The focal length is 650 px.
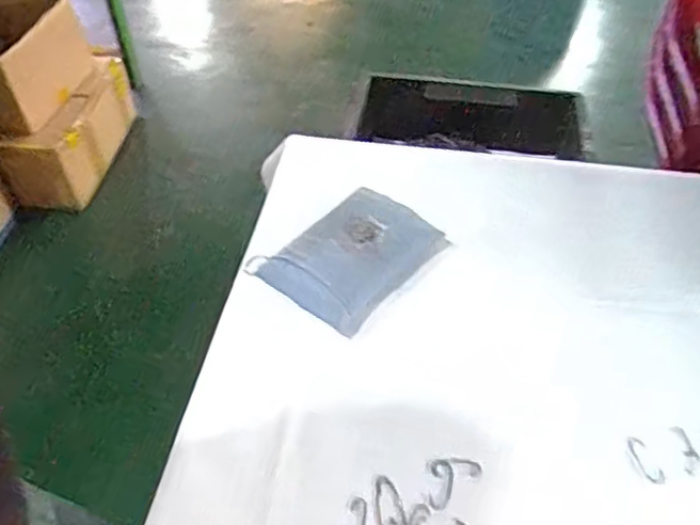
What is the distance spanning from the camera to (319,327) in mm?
620

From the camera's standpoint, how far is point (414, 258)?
0.654 meters

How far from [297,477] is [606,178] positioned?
19.39 inches

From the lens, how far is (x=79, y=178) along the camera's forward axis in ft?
4.877

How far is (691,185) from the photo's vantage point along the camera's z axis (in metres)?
0.726

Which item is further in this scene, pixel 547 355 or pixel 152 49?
pixel 152 49

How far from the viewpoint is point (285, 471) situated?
1.720 feet

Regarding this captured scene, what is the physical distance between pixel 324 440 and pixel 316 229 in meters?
0.210

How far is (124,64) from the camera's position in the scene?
1.623 m

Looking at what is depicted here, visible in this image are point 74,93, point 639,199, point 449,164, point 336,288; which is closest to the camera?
point 336,288

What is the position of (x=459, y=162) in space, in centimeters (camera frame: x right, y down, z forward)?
(13.4, -12.2, 79.5)

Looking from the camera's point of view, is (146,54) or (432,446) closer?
(432,446)

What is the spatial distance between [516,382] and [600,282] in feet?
0.499

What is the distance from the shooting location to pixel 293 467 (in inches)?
20.70

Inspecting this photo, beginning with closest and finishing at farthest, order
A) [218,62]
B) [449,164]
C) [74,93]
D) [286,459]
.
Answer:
[286,459] → [449,164] → [74,93] → [218,62]

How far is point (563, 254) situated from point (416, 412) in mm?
265

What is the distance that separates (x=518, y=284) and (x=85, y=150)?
45.58 inches

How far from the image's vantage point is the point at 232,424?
1.798ft

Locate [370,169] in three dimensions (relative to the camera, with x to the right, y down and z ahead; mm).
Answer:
(30, -135, 934)

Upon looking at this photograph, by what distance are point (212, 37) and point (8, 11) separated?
1.018 m

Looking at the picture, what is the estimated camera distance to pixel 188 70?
244.9cm

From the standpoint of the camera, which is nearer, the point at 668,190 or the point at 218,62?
the point at 668,190

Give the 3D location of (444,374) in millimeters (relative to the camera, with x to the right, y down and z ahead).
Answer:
(87, 103, 596)
